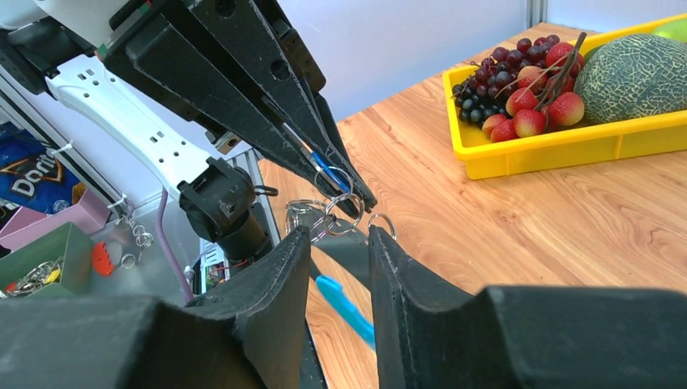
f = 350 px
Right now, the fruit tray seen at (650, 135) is 44.9 centimetres from the gripper tips.
